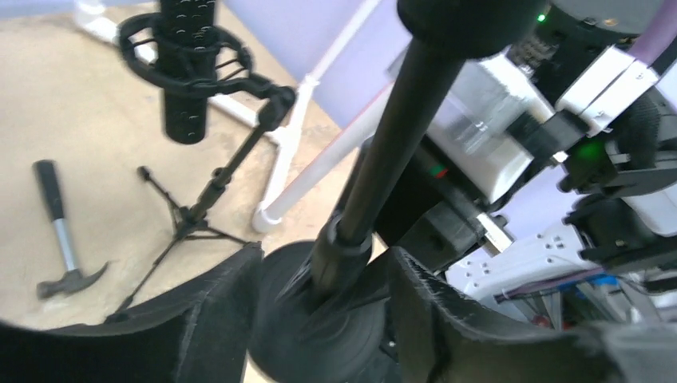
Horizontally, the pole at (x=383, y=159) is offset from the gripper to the right.
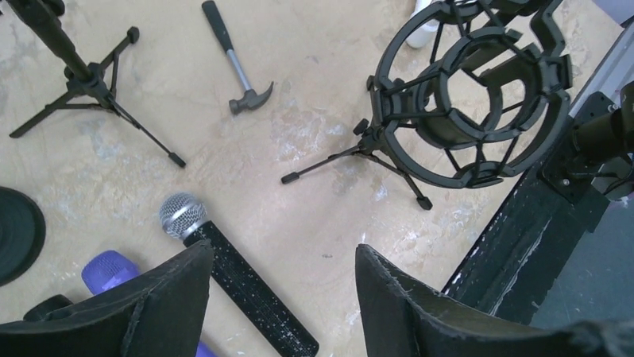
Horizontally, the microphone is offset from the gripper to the left.
